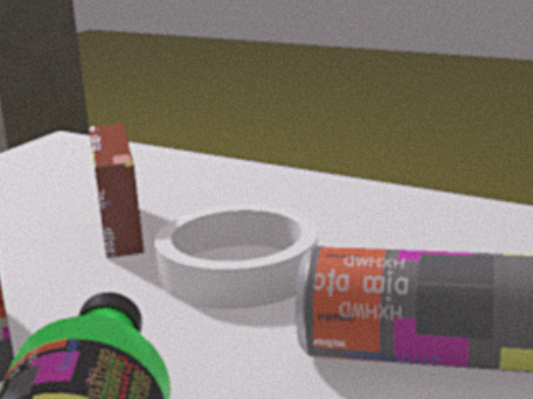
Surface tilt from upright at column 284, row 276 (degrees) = 0
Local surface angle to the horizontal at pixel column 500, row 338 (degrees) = 89
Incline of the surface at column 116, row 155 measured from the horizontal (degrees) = 1
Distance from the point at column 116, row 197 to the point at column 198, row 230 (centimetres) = 5.4
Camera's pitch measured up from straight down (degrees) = 69
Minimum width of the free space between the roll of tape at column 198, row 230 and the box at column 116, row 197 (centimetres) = 2.0
